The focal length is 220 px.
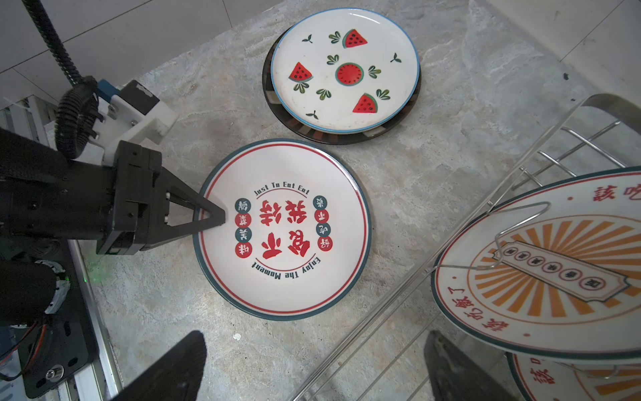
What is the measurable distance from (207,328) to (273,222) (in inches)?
5.33

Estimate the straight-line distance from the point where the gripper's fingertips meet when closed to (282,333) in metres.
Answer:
0.18

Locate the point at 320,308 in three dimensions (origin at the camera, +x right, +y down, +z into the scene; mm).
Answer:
(13, 93, 242)

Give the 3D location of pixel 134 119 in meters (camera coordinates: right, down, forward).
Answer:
(-0.161, -0.084, 0.208)

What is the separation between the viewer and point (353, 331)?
25.0cm

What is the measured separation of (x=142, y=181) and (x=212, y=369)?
0.651 feet

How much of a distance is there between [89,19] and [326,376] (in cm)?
56.9

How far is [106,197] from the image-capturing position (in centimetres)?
16.8

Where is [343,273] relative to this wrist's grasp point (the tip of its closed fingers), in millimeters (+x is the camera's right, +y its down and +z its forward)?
(40, 11, 163)

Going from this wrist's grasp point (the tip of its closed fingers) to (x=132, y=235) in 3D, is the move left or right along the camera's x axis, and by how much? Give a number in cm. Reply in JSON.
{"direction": "left", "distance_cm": 14.0}

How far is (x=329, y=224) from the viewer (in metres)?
0.28

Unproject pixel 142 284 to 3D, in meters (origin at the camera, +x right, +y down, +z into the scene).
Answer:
(-0.205, 0.078, 0.277)

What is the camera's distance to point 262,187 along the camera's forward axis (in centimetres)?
29.1

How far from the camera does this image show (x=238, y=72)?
1.193 ft

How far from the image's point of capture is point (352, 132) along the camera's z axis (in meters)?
0.29

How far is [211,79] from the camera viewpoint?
362mm

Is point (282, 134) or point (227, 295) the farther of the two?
point (282, 134)

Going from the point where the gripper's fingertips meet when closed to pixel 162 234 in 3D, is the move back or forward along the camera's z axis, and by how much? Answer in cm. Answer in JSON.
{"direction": "forward", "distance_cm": 10.1}

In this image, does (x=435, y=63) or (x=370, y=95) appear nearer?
(x=370, y=95)

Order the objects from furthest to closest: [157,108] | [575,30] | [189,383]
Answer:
[575,30], [157,108], [189,383]

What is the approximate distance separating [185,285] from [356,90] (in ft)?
1.09

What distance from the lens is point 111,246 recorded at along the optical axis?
0.18 meters

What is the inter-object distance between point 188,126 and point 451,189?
15.04 inches

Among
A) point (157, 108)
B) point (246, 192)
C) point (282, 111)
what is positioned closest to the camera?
point (157, 108)

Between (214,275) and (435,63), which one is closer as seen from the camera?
(214,275)

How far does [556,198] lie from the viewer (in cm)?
21.0
